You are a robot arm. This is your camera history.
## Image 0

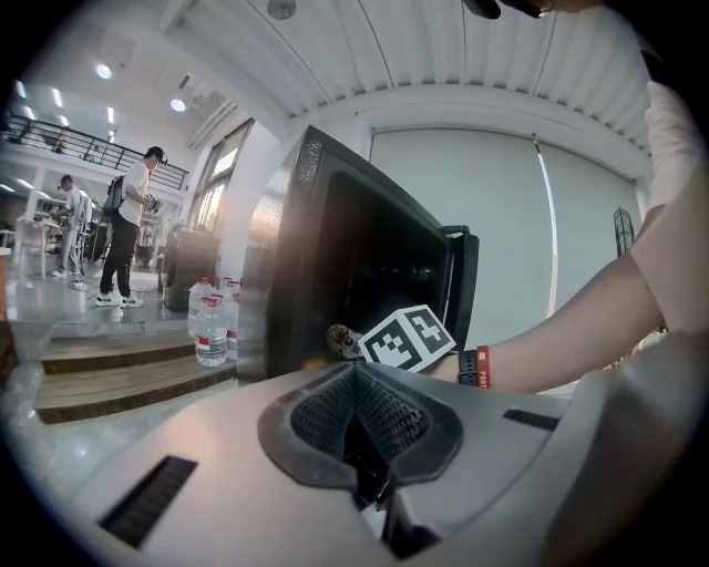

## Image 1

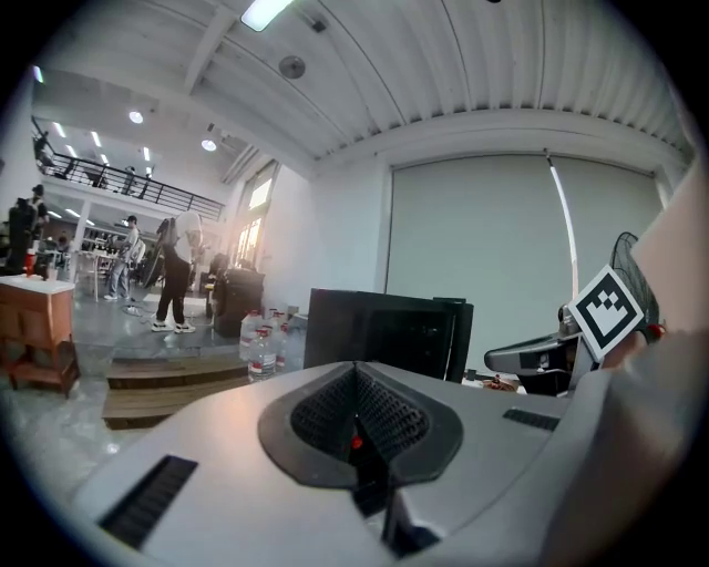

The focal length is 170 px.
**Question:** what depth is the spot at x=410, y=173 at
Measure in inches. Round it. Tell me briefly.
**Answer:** The spot at x=410, y=173 is at a depth of 71 inches.

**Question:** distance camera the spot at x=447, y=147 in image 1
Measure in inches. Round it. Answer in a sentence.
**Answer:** The distance from the camera to the spot at x=447, y=147 in image 1 is 58 inches.

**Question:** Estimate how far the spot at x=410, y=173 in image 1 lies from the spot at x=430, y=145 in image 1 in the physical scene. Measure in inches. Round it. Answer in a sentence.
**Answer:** The Euclidean distance from the spot at x=430, y=145 in image 1 to the spot at x=410, y=173 in image 1 measures 16 inches.

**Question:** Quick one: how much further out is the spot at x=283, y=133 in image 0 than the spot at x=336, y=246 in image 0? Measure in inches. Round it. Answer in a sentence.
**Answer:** The spot at x=283, y=133 in image 0 sits deeper in the scene than the spot at x=336, y=246 in image 0, by 51 inches.

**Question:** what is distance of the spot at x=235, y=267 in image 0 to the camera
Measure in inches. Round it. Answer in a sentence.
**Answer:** From where the picture was taken, the spot at x=235, y=267 in image 0 is about 79 inches away.

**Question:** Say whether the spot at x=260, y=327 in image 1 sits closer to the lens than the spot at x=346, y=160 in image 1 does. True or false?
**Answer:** True.

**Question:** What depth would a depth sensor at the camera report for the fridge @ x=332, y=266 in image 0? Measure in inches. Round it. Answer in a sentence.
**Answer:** The distance from the camera to the fridge @ x=332, y=266 in image 0 is 21 inches.

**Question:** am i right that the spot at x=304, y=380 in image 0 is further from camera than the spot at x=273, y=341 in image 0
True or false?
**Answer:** False.

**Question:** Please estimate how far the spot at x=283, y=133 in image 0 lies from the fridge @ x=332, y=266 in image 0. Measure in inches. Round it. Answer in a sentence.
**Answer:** The segment joining the spot at x=283, y=133 in image 0 and the fridge @ x=332, y=266 in image 0 has a length of 101 inches.

